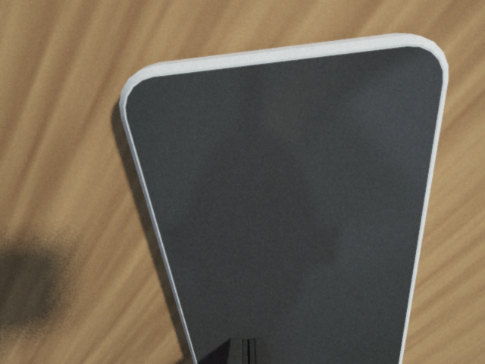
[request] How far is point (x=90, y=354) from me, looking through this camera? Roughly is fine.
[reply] Depth: 5in.
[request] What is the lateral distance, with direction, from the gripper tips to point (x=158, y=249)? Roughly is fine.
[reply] 1in left or so.
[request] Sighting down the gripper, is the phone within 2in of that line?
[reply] No
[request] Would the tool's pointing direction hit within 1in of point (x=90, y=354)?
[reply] No
